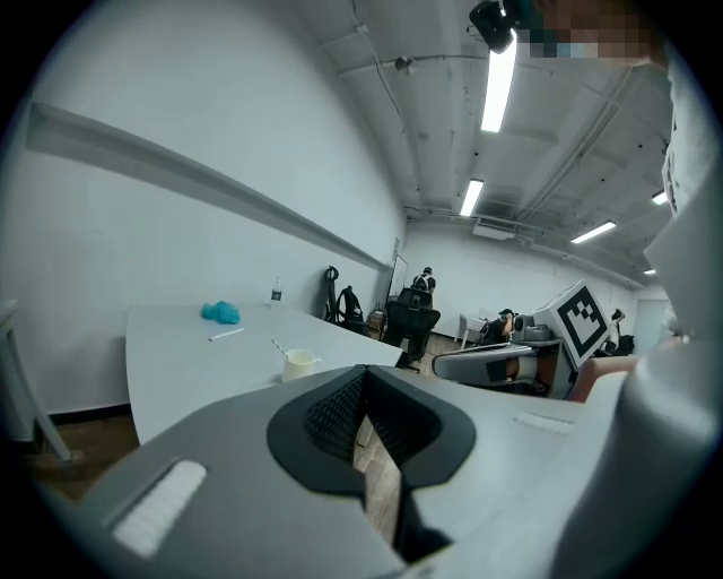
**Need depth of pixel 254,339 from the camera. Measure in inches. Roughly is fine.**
24 inches.

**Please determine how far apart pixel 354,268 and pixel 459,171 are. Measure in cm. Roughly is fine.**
Best guess: 262 centimetres.

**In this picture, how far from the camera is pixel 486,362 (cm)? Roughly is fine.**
Pixel 486,362 sits about 14 centimetres away.

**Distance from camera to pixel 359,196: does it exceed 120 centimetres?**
yes

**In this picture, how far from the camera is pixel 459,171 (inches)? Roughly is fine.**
I'd say 98 inches.

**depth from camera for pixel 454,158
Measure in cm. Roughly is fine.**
Estimated at 219 centimetres.

